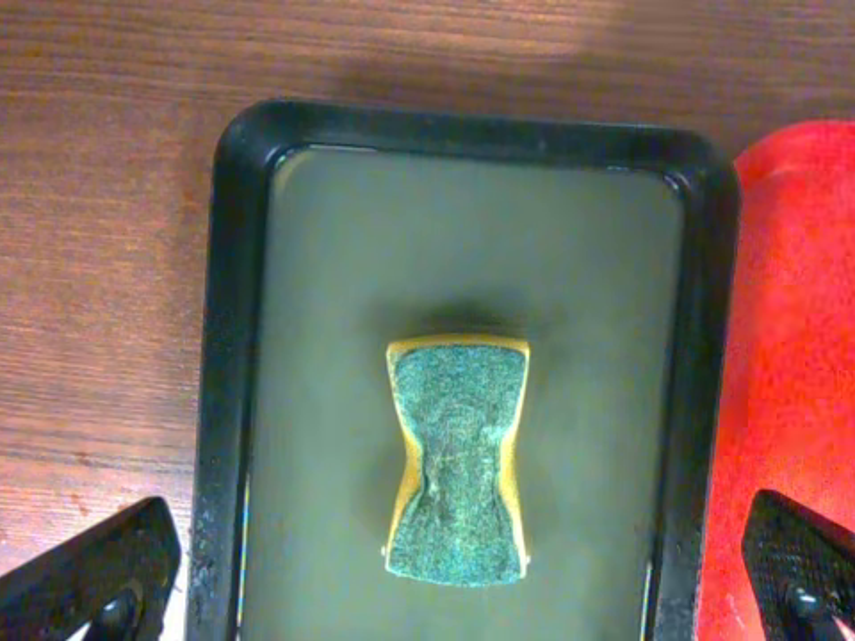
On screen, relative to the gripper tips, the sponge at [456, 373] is higher.
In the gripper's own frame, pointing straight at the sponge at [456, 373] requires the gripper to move down.
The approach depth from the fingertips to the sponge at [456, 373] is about 0.117m.
